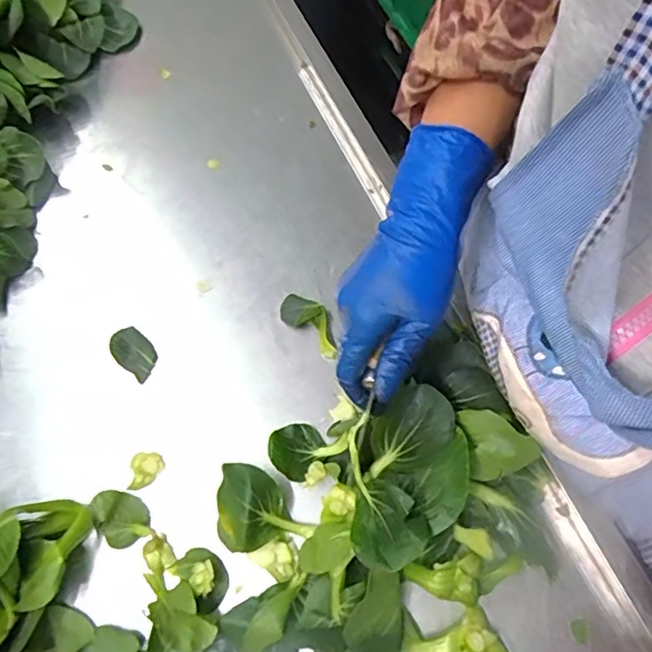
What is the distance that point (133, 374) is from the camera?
456mm

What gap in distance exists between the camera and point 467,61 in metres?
0.337

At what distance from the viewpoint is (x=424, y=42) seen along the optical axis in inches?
13.82

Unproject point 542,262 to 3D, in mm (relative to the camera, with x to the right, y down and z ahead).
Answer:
(105, -31, 277)

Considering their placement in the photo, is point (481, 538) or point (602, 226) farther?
point (481, 538)

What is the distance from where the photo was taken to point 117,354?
1.507ft

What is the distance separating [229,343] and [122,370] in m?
0.088

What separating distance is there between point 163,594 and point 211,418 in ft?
0.415

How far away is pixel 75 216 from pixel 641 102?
0.466m

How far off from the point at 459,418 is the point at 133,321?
0.898 feet

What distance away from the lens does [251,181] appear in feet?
1.707

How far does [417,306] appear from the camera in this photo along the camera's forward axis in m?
0.338

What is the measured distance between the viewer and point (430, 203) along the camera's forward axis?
34.5 centimetres

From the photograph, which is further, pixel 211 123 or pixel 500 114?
pixel 211 123

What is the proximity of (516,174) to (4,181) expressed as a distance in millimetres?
440

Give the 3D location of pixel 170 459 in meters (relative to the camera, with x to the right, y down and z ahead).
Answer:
(-0.118, 0.101, 0.434)

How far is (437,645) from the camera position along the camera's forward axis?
1.200 ft

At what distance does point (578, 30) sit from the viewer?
8.66 inches

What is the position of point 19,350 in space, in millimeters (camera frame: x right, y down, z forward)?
(-250, 20, 465)

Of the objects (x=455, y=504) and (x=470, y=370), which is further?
(x=470, y=370)

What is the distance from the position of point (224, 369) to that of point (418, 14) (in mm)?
954

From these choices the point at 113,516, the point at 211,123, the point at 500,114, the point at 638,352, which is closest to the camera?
the point at 638,352

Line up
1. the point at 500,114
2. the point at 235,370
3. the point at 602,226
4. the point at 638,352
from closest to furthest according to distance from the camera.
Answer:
the point at 602,226
the point at 638,352
the point at 500,114
the point at 235,370
